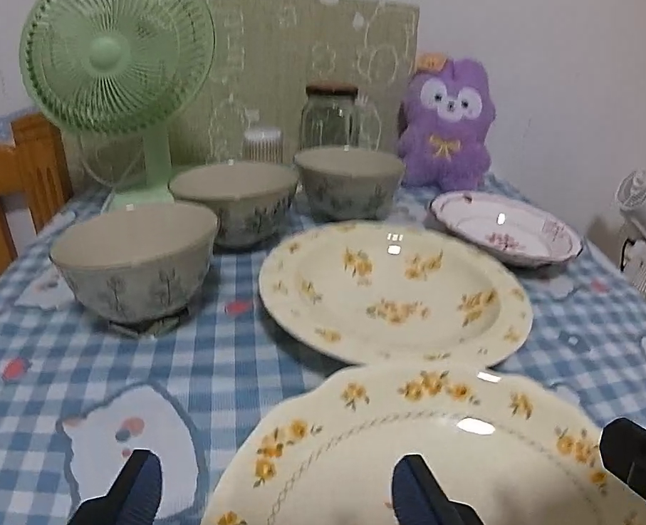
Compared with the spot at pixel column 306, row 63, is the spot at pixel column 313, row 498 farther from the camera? no
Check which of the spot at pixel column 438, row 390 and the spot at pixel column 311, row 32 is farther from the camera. The more distant is the spot at pixel column 311, row 32.
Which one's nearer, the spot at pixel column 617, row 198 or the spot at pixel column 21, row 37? It looks like the spot at pixel column 21, row 37 is nearer.
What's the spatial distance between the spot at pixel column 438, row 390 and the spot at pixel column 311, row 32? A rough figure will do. It's about 57 cm.
